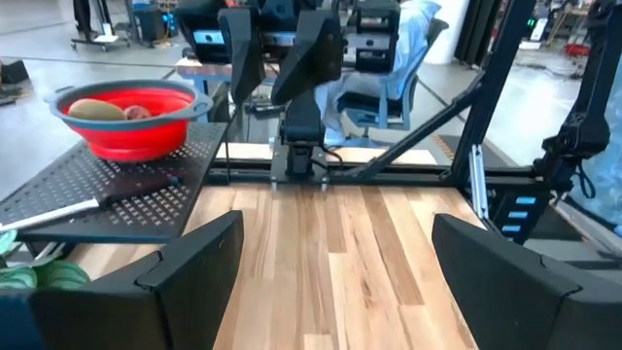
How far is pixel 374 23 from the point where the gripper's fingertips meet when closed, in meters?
0.194

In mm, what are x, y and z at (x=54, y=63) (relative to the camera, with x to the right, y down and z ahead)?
(-3426, -1512, 4136)

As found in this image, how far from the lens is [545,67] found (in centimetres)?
513.6

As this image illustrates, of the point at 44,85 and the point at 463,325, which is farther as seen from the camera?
the point at 44,85

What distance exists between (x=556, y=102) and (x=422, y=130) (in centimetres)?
478.6

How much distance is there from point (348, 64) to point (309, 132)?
36.3 cm

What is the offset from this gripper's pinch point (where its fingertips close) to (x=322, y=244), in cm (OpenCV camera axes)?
(0.6, 9.6, 43.3)

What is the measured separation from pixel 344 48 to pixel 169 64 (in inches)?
194.78

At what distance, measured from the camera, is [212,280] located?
8.0 centimetres

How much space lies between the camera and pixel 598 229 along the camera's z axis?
2.005 meters

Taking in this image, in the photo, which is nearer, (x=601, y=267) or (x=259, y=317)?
(x=259, y=317)

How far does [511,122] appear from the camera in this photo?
3463 millimetres

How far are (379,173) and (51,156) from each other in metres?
2.769

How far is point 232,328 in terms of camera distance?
404 mm

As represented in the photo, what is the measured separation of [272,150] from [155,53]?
16.955 ft

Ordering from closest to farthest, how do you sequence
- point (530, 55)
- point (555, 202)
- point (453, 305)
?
point (453, 305) < point (555, 202) < point (530, 55)

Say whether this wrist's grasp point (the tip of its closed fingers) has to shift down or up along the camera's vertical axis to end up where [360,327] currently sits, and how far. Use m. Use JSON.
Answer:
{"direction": "down", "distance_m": 0.179}

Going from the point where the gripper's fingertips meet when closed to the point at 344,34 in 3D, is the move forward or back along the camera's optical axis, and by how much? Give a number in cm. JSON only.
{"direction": "forward", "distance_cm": 13.8}

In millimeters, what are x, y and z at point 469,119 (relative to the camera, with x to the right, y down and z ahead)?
(322, -120, 643)

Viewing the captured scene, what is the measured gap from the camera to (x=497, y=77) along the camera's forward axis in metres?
0.588

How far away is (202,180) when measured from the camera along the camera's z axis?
44.7cm

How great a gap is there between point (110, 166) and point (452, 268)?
49.0 centimetres

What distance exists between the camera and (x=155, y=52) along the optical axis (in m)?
5.035

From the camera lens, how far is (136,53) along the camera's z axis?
4.879 m

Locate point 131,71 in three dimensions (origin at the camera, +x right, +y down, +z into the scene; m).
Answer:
(-2.370, -1.388, 4.084)

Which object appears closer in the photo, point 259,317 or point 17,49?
point 259,317

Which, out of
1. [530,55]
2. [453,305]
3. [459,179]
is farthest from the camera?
[530,55]
